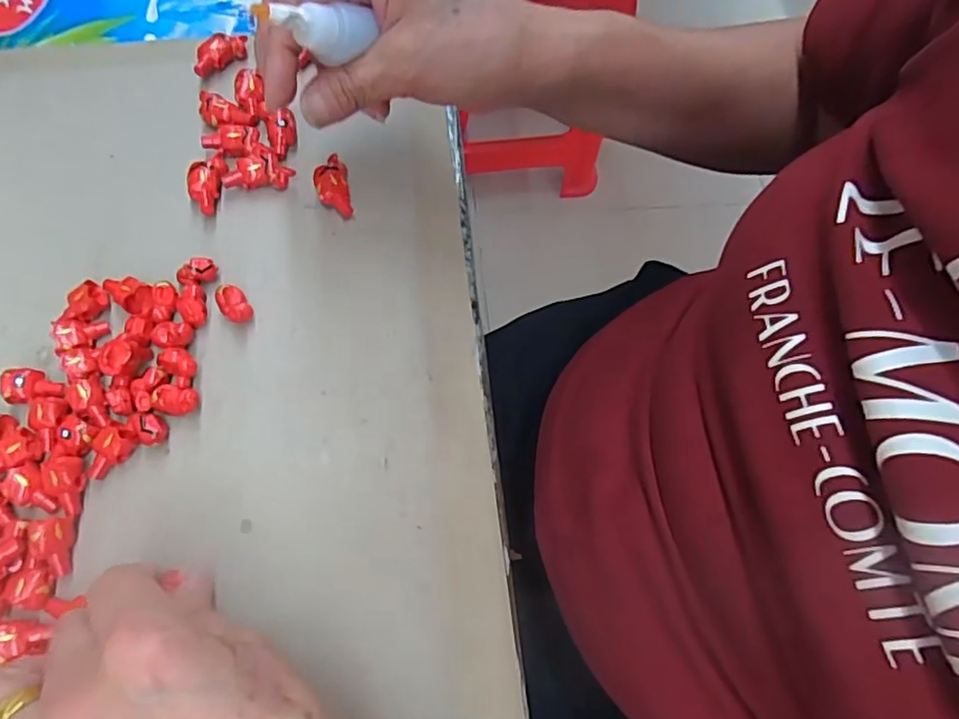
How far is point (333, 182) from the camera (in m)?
0.308
